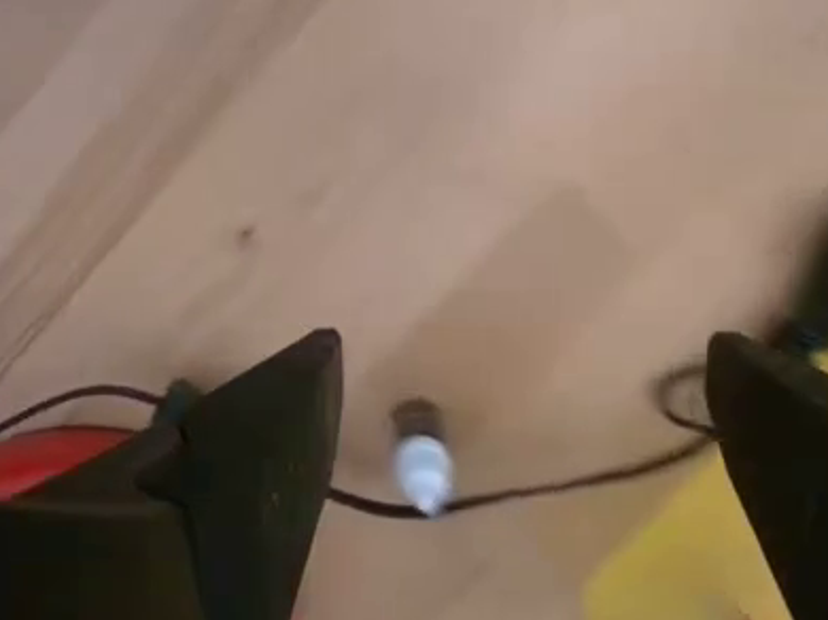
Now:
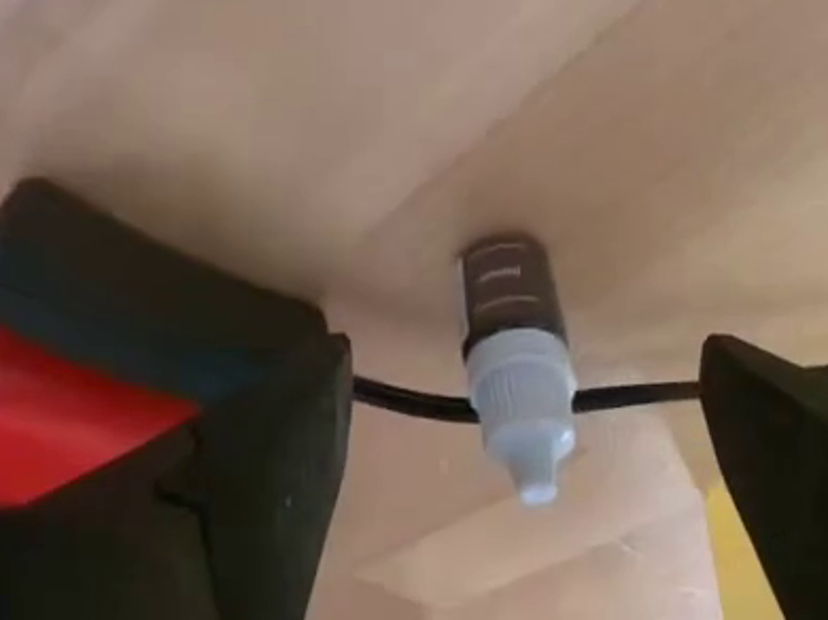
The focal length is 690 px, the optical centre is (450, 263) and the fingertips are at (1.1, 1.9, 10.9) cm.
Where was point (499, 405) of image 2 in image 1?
[410, 468]
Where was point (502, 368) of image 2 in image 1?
[412, 451]
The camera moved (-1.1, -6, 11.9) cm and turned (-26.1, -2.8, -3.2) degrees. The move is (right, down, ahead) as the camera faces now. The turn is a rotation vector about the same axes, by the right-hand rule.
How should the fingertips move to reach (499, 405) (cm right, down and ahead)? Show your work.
In image 1: (410, 468)
Lens distortion: small
Corrected for the turn = (410, 468) rotated by (26.1, 2.8, 3.2) degrees = (443, 145)
Shift in y = 145 - 405 = -260 px
Pixels from centre = 145 - 263 = -118 px
Depth = (focal length · move down - pixels from centre · move ahead) / shift = (690 · (-6) - (-118) · 11.9) / (-260) = (-4140 - (-1404.2)) / (-260) = -2735.8 / (-260) = 10.5 cm
Right of the camera = (x - centre x) · depth / focal length = (499 - 450) · 10.5 / 690 = 0.7 cm
Down from the camera = (y - centre y) · depth / focal length = (405 - 263) · 10.5 / 690 = 2.2 cm
Offset = (right, down, depth) - fingertips = (0.7, 2.2, 10.5) - (1.1, 1.9, 10.9) = (-0.4, 0.3, -0.4) cm
Is that point where the fingertips would close? yes
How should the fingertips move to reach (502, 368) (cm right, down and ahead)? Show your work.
In image 1: (412, 451)
Lens distortion: small
Corrected for the turn = (412, 451) rotated by (26.1, 2.8, 3.2) degrees = (445, 129)
Shift in y = 129 - 368 = -239 px
Pixels from centre = 129 - 263 = -134 px
Depth = (focal length · move down - pixels from centre · move ahead) / shift = (690 · (-6) - (-134) · 11.9) / (-239) = (-4140 - (-1594.6)) / (-239) = -2545.4 / (-239) = 10.7 cm
Right of the camera = (x - centre x) · depth / focal length = (502 - 450) · 10.7 / 690 = 0.8 cm
Down from the camera = (y - centre y) · depth / focal length = (368 - 263) · 10.7 / 690 = 1.6 cm
Offset = (right, down, depth) - fingertips = (0.8, 1.6, 10.7) - (1.1, 1.9, 10.9) = (-0.3, -0.3, -0.2) cm
Is that point where the fingertips would close? yes
